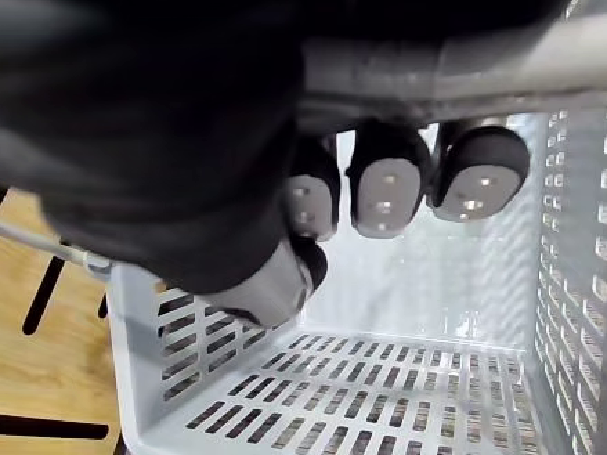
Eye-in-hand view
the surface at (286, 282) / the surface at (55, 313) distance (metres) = 0.487
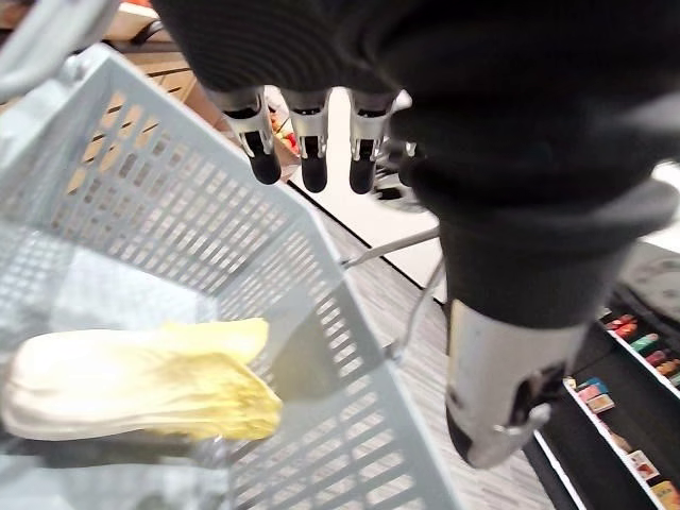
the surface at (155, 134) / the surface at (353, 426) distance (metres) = 0.286
